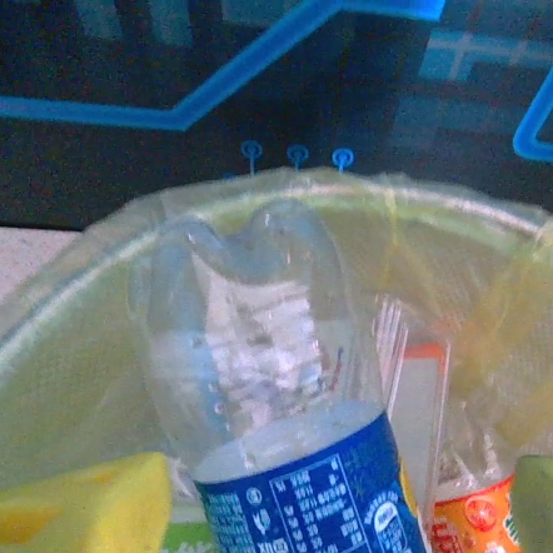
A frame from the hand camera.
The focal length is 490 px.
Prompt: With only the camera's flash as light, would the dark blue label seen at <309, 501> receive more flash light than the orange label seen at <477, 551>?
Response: yes

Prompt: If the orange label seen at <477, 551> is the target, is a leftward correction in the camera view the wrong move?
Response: yes

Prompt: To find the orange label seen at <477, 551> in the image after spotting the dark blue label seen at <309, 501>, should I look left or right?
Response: right

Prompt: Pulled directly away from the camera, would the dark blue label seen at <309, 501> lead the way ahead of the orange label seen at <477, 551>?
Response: no

